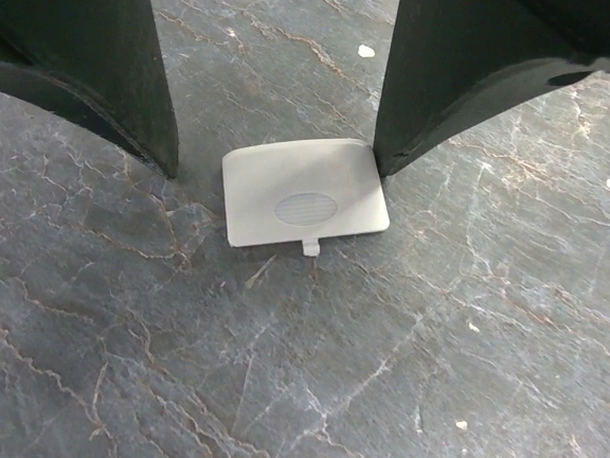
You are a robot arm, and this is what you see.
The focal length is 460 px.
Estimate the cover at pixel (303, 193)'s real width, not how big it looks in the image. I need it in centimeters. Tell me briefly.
That'd be about 5.0 centimetres.

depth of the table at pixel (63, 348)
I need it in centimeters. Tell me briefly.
Around 12.3 centimetres.

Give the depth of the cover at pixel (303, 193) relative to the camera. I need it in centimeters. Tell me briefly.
It's roughly 14.4 centimetres from the lens.

